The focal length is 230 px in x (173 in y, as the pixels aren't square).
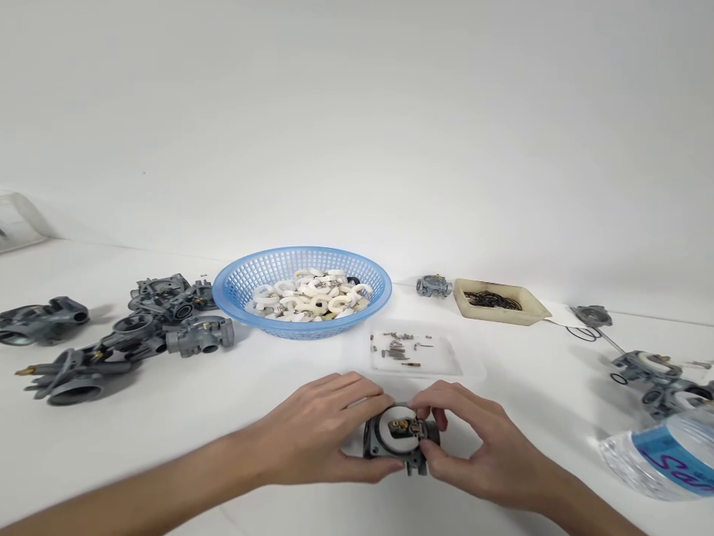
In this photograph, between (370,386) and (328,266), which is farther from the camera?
(328,266)

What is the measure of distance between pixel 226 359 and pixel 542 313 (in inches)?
22.98

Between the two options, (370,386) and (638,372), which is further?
(638,372)

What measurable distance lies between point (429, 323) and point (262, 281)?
1.150 feet

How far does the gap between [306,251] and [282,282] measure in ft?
0.336

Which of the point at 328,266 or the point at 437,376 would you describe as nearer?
the point at 437,376

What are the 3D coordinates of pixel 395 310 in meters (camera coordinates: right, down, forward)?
(0.081, 0.116, 0.478)

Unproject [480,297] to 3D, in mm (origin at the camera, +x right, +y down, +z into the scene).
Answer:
(296, 94, 533)

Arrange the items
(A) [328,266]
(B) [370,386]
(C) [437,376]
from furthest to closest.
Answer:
(A) [328,266] > (C) [437,376] > (B) [370,386]

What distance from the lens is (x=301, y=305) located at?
15.42 inches

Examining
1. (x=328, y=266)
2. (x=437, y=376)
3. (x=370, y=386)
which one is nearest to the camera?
(x=370, y=386)

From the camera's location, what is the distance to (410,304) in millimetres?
501

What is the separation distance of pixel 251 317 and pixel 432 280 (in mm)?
370

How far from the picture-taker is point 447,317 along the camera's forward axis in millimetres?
480

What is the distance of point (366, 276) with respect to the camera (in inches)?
19.16

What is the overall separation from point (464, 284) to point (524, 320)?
0.154 meters

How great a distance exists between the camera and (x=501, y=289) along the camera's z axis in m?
0.548

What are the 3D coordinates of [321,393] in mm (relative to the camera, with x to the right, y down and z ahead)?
(-34, 161, 229)

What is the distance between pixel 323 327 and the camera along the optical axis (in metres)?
0.319

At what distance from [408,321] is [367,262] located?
0.574 ft

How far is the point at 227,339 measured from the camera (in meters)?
0.348

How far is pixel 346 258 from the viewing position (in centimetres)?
50.8

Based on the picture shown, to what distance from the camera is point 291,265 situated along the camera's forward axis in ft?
1.687
